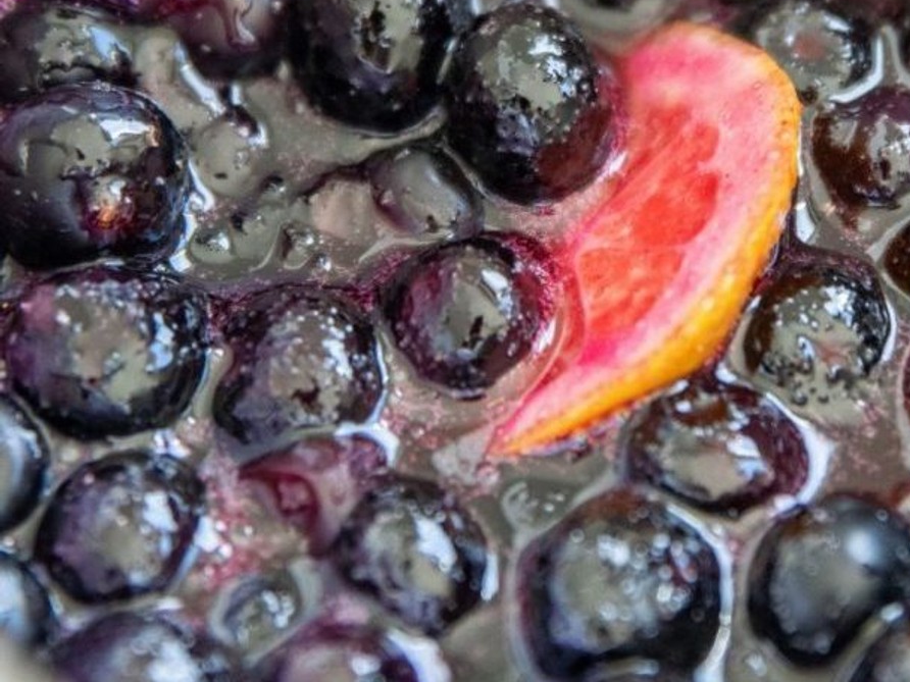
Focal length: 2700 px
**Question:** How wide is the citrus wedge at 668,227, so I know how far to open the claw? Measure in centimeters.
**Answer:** 1.3

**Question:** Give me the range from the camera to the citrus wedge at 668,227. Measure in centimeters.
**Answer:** 20.2

